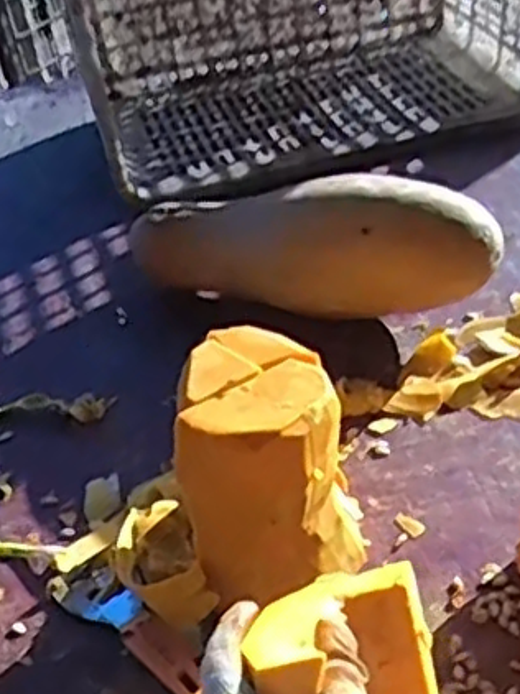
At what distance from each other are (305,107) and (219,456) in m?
0.80

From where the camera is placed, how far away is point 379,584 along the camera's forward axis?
0.45 metres

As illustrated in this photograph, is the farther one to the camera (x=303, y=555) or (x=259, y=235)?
(x=259, y=235)

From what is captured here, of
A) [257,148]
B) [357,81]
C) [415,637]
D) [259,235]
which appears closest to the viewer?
[415,637]

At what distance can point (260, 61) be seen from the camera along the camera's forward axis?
52.16 inches

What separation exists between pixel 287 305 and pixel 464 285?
0.17m

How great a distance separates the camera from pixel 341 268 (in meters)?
0.83

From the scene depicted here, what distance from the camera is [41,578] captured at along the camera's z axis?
660mm

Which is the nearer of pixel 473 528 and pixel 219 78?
pixel 473 528

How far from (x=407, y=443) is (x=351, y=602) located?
308 millimetres

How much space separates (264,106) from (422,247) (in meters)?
0.54

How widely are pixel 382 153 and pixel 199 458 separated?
684 millimetres

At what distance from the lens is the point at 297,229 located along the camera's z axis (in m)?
0.83

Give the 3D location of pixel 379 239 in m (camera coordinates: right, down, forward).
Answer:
(0.101, -0.090, 0.792)

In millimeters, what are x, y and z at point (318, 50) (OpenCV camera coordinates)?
(83, -413, 1343)

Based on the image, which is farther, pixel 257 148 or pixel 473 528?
pixel 257 148

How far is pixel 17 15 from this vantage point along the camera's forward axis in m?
2.19

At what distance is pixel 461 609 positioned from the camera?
0.60 m

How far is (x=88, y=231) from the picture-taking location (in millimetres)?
1063

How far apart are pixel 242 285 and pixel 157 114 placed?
47.3 centimetres

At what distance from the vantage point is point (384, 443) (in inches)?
28.95

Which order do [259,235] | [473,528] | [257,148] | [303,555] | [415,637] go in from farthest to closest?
1. [257,148]
2. [259,235]
3. [473,528]
4. [303,555]
5. [415,637]

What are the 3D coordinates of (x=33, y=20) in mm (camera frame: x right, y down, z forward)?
(-511, -734, 2203)
